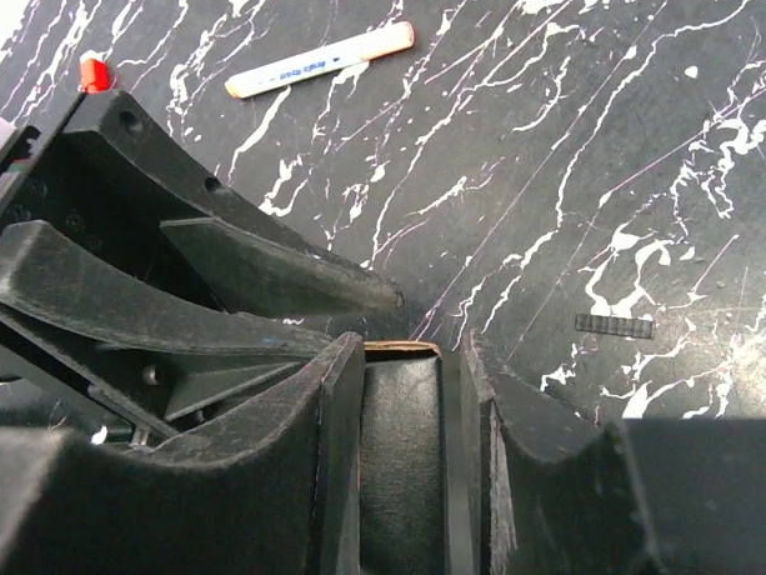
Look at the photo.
Quick check: fingertips to the white stick at (386, 40), along the approach axis, how far?
19.2 centimeters
Would the gripper still be short of the small scrap at (610, 325) after advancing 2 centimeters in the direction it points?
yes
By how much, and which way, is the small scrap at (610, 325) off to the side of the gripper?
7.5 centimeters right
